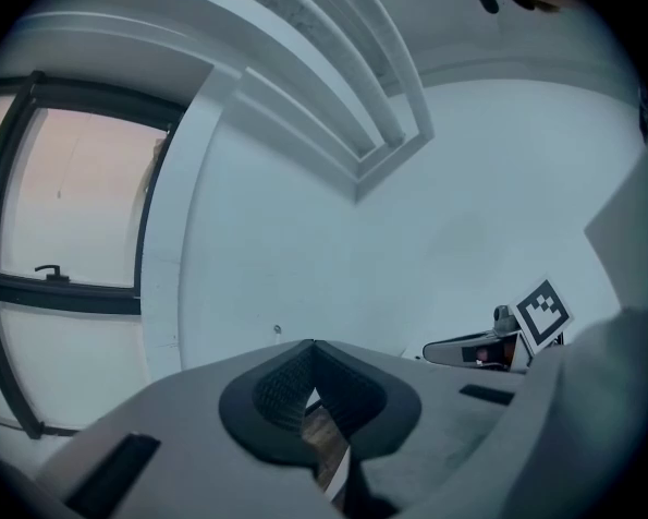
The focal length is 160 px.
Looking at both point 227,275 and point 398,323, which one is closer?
point 227,275

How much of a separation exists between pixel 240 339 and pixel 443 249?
1.055 m

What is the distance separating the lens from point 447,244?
30.10 inches

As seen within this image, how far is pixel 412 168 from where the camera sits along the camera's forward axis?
0.907m

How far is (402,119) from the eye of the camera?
3.044ft

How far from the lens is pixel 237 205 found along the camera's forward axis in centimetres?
52.6

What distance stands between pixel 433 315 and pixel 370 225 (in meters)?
0.652

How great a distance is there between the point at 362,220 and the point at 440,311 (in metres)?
0.720

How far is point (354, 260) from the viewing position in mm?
1090

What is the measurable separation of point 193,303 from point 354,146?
132.5cm

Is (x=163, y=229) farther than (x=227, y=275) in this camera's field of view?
No

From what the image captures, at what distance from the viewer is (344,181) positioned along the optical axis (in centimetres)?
100.8

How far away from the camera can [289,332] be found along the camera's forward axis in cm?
76.0

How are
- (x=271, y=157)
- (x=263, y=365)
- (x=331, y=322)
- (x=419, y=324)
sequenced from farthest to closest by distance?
(x=331, y=322)
(x=419, y=324)
(x=271, y=157)
(x=263, y=365)

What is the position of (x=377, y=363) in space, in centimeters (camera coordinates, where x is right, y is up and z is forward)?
(2.8, -5.4, 7.6)

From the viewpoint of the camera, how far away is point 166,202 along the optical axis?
1.045ft

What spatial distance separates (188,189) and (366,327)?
109.5 centimetres

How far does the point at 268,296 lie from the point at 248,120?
0.724 meters

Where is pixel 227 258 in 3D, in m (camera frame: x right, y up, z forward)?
(-0.334, 0.002, 0.515)

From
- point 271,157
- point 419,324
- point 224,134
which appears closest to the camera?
point 224,134

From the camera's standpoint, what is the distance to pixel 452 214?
0.757 metres

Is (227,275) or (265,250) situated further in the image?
(265,250)

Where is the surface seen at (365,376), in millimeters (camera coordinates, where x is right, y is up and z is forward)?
(20, -54, 65)
